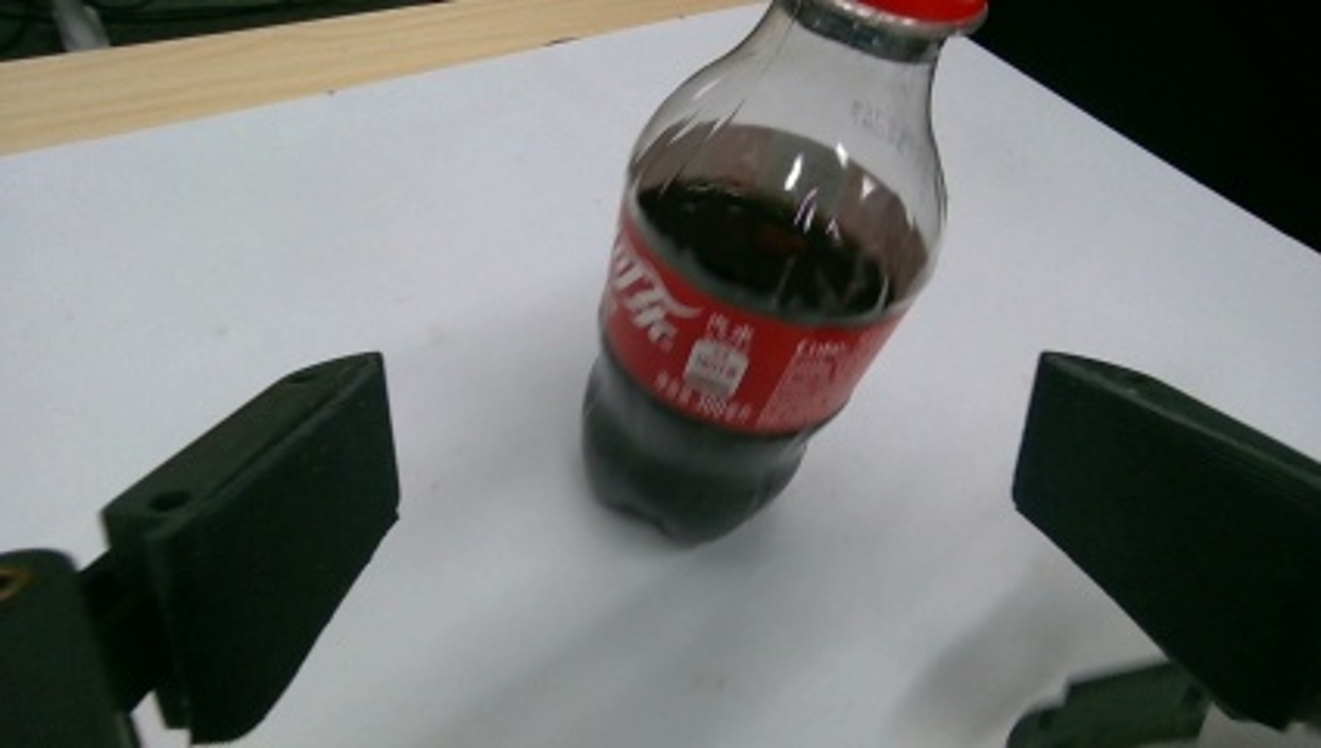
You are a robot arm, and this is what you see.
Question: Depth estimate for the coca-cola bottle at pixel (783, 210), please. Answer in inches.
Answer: 4.7

